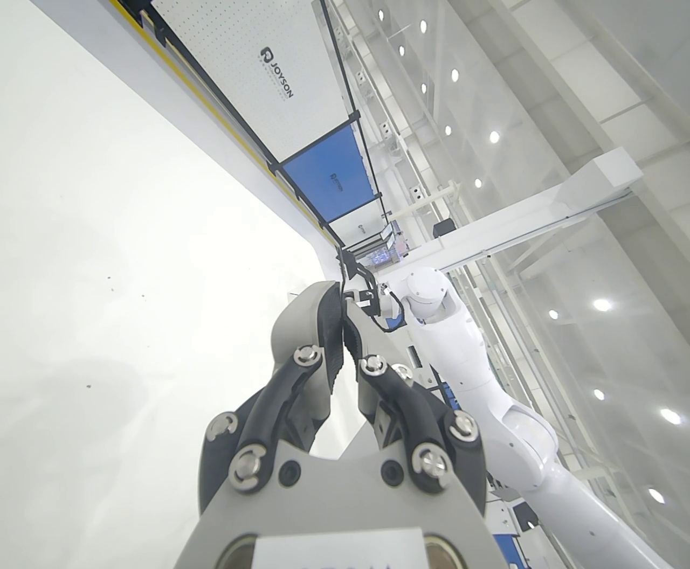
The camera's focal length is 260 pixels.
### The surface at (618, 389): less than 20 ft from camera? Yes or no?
Yes.

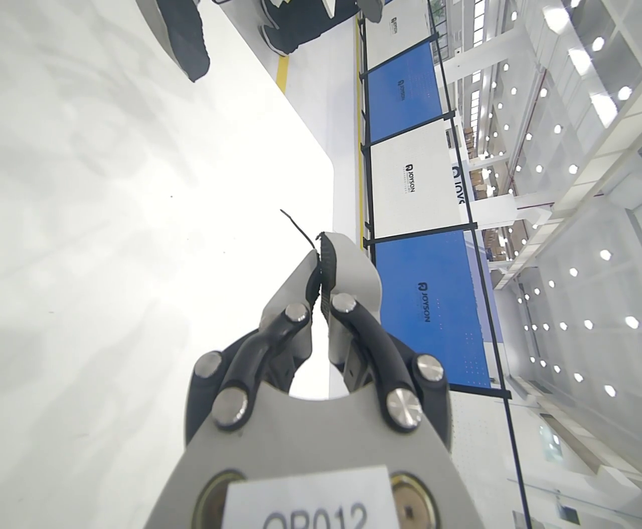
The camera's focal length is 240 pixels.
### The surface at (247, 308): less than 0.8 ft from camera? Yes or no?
No.

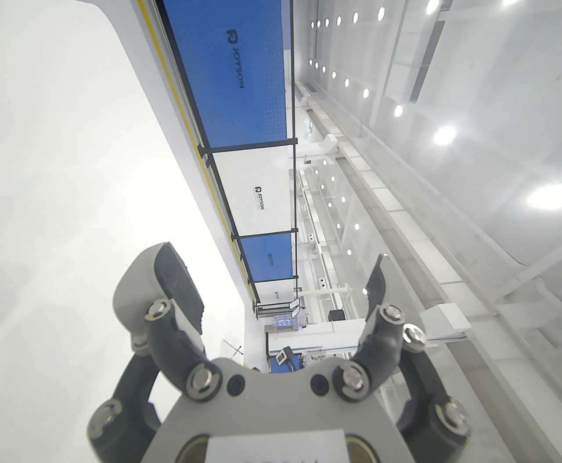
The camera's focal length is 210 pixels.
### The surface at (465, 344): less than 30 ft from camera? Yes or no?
Yes.

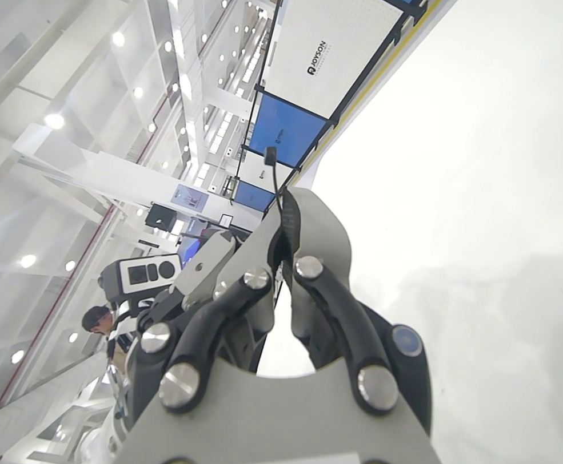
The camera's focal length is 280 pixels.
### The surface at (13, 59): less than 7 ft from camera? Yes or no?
No.

